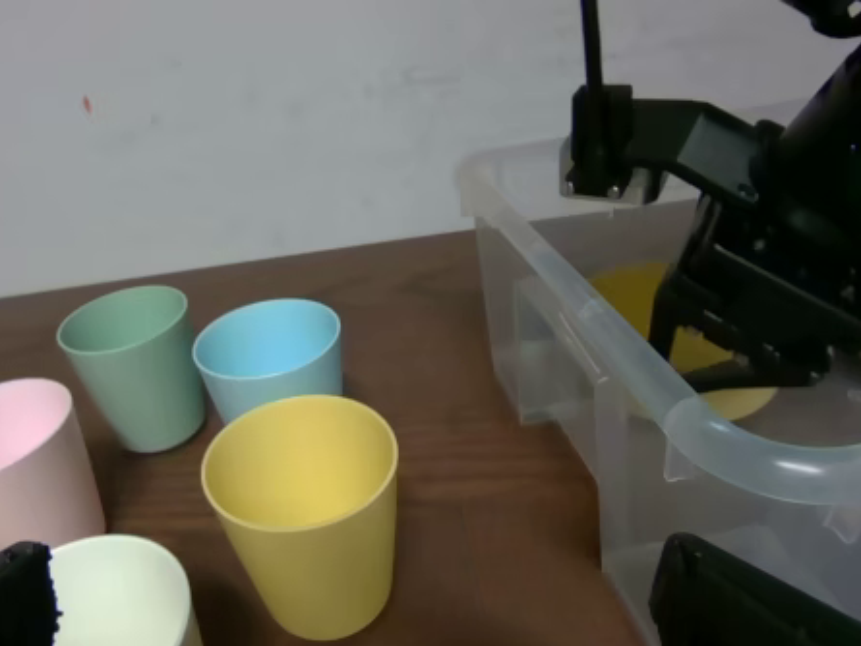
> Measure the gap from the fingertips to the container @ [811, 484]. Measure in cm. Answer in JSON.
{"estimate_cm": 11.7}
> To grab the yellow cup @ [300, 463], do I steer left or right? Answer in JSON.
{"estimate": "left"}
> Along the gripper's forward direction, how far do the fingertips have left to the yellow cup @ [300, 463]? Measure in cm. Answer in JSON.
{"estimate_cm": 16.2}
